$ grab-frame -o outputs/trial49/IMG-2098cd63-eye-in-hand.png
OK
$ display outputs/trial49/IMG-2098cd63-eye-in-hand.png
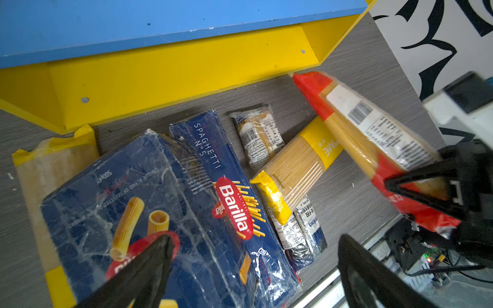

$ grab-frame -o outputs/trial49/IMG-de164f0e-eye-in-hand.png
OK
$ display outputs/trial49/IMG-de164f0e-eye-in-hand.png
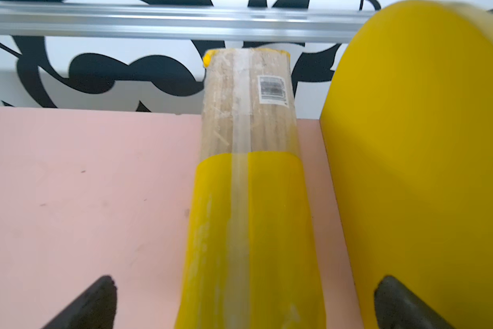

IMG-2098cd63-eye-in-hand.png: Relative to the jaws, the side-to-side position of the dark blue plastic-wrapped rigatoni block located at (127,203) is twelve centimetres to the left.
